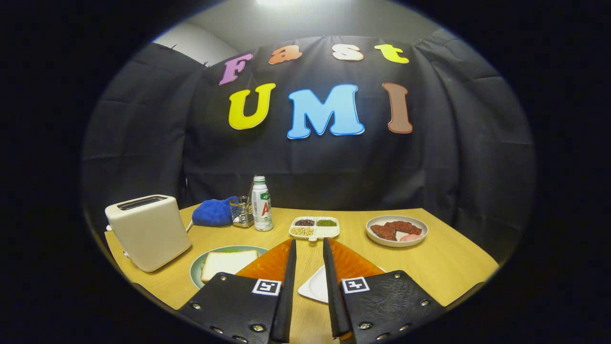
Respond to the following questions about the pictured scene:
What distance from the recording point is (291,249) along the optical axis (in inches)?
4.85

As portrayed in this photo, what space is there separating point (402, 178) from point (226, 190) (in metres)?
0.95

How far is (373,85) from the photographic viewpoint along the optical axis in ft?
1.91

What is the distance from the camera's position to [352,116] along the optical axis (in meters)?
0.62

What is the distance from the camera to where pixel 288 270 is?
88 millimetres

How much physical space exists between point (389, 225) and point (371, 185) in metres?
0.26

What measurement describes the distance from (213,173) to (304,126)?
642 mm

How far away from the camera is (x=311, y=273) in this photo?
270 mm

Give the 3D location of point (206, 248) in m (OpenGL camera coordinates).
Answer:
(-0.292, -0.226, -0.321)

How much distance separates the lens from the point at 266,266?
3.55 inches

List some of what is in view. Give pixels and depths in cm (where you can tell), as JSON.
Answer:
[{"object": "white tray", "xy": [313, 287], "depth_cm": 21.6}, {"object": "wooden table", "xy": [443, 267]}, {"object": "green plate", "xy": [198, 267], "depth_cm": 20.3}, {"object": "glass holder", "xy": [243, 211]}, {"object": "white bottle", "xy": [261, 203], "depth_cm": 47.1}, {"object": "cream toaster", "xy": [148, 231]}]

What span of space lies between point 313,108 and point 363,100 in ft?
0.79

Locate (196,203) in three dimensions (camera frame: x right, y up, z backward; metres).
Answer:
(-0.853, -0.215, -0.924)

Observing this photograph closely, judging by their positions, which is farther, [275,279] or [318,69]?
[318,69]

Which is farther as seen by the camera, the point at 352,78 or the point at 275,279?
the point at 352,78

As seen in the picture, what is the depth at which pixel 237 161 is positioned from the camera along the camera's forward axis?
790 mm

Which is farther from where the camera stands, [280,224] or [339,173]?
[339,173]

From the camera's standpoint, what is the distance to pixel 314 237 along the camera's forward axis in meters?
0.42
